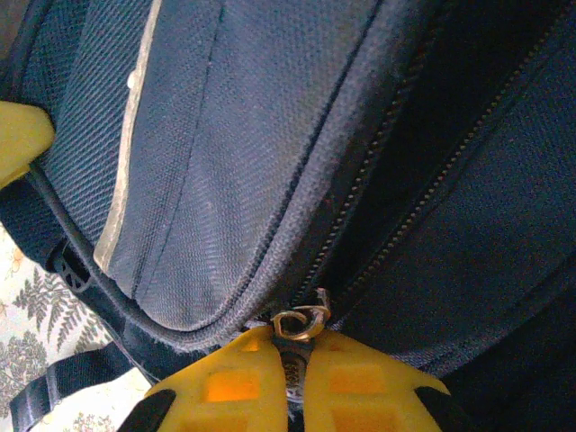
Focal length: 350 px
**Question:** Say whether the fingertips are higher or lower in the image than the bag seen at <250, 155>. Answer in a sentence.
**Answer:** The fingertips are lower in the image.

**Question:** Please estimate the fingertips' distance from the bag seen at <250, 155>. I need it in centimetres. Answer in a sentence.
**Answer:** The gap between the jaw tips and the bag seen at <250, 155> is about 5.2 centimetres.

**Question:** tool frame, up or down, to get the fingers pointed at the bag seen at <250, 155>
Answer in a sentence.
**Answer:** In the tool frame, pointing straight at the bag seen at <250, 155> requires the gripper to move up.

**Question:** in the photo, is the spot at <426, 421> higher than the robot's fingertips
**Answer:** No.

